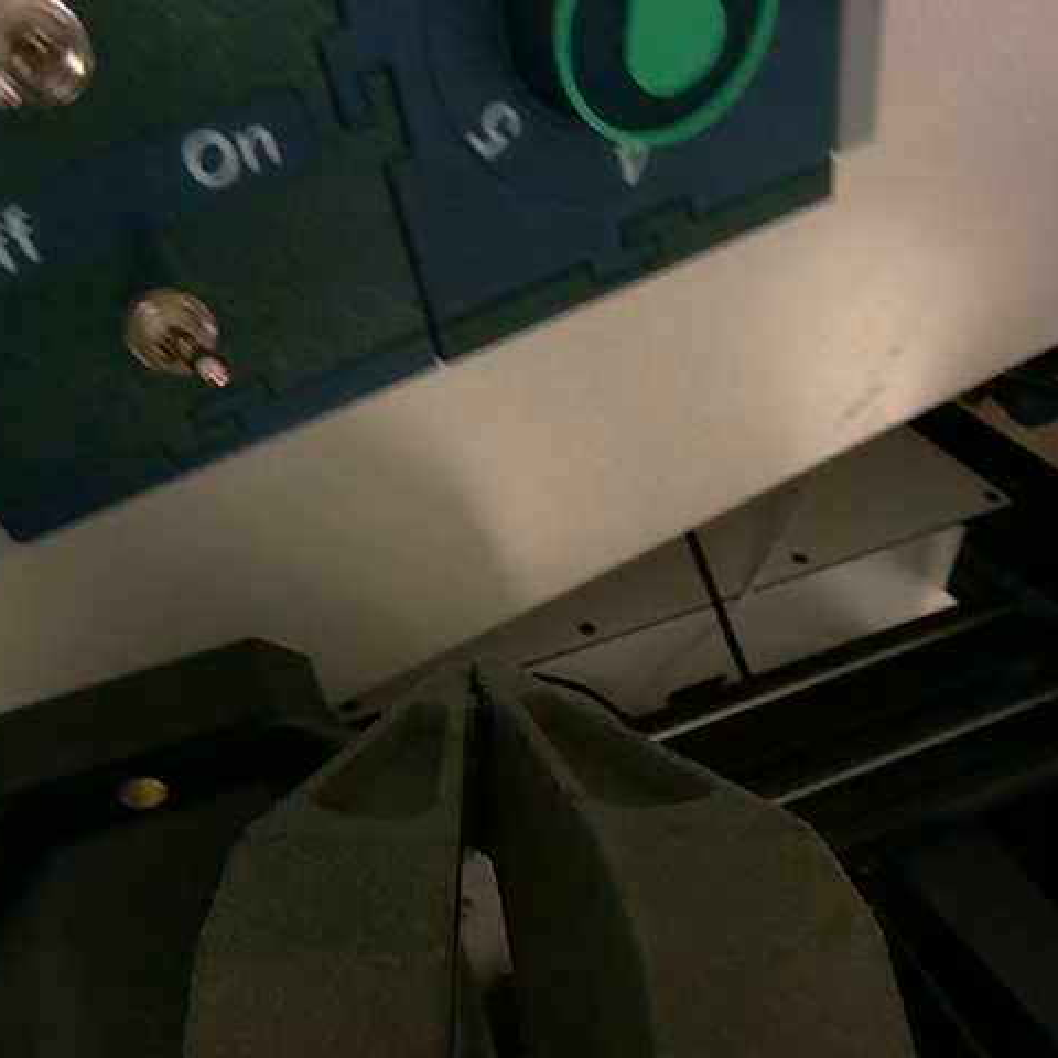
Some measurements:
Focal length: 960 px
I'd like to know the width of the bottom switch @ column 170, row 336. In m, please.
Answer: 0.018 meters
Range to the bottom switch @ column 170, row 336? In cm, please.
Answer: 18.6 centimeters
